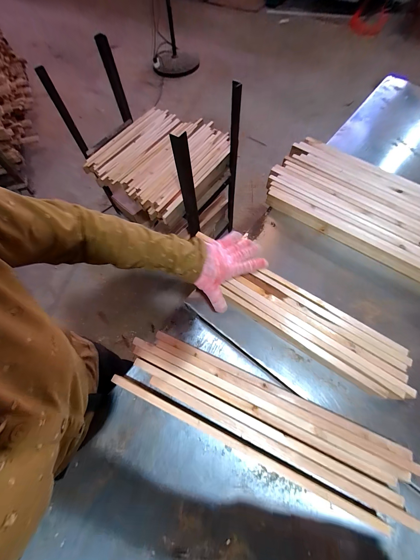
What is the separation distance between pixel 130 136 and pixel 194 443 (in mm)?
1392

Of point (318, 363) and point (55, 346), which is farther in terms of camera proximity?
point (318, 363)

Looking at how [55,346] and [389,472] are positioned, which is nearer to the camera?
[55,346]

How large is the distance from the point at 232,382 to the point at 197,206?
2.558 ft

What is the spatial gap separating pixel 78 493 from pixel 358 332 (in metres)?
0.604

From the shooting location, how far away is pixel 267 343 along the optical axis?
524 mm

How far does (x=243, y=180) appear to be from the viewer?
1.700 m

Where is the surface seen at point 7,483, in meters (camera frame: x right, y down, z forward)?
(-0.149, 0.150, 0.175)

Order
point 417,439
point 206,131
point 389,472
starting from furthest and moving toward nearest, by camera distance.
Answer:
point 206,131, point 417,439, point 389,472

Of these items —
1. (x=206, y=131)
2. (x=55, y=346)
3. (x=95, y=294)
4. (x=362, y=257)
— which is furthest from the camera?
(x=95, y=294)

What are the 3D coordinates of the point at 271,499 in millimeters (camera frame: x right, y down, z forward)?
(105, 376, 406)

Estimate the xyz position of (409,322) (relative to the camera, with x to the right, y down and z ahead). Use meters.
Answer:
(0.438, 0.093, 0.522)

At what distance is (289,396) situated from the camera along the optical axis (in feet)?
1.422

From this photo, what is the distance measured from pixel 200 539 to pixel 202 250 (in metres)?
0.492

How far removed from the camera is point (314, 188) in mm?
644

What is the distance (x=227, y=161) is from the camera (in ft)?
3.442

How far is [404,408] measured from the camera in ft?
1.489

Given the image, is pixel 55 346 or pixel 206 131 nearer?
pixel 55 346

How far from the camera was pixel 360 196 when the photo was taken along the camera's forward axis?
0.628 meters

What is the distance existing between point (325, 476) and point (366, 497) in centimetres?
6.3

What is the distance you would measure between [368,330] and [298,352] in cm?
14.5

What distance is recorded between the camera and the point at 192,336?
1.721 ft

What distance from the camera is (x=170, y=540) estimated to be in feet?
1.289
